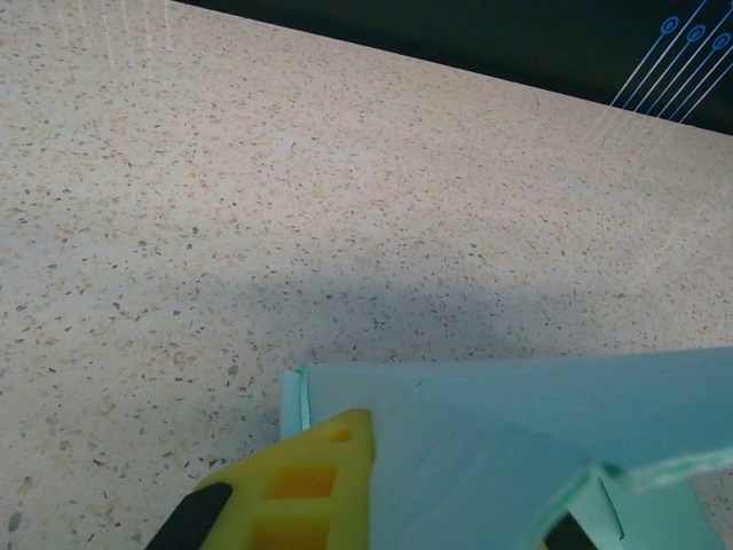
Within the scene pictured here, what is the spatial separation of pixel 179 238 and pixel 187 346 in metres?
0.06

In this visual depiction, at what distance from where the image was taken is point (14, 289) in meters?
0.19

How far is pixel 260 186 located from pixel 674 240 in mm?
335

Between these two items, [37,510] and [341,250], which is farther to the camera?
[341,250]

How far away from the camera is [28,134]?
247 mm

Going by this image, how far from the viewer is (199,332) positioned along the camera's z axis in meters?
0.20

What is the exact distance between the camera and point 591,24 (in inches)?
18.34

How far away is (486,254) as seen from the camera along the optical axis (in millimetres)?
289

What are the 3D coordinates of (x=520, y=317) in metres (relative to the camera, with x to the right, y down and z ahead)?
(0.091, 0.026, 0.263)

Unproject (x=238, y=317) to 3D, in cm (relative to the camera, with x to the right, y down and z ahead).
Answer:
(-6.1, 2.1, 21.3)

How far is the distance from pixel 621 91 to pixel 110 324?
58.6 cm

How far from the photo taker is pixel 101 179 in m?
0.24

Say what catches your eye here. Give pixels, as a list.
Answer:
- paper box (515, 423)

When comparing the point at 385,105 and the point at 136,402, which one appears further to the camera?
the point at 385,105

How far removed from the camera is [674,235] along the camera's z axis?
0.37m

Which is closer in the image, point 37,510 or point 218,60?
point 37,510

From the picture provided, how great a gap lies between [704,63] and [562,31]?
0.19m

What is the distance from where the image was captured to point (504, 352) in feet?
0.80
